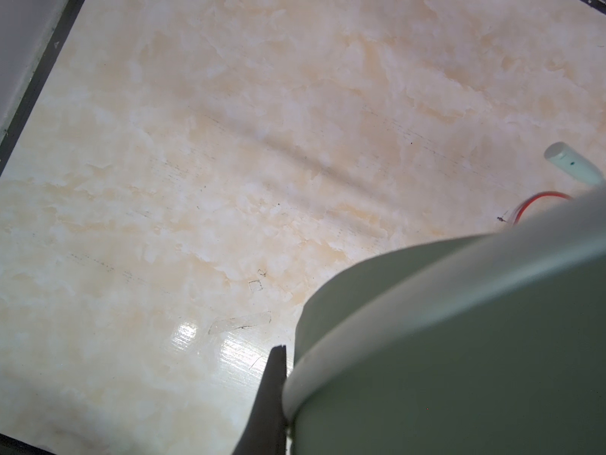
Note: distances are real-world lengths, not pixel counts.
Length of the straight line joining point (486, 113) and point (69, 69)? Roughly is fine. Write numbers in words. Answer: forty-eight centimetres
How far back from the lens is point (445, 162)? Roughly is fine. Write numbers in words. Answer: thirty-one centimetres
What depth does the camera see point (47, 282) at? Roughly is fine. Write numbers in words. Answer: twenty-six centimetres
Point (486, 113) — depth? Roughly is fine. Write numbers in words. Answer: thirty-two centimetres
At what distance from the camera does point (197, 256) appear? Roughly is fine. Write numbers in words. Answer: twenty-eight centimetres
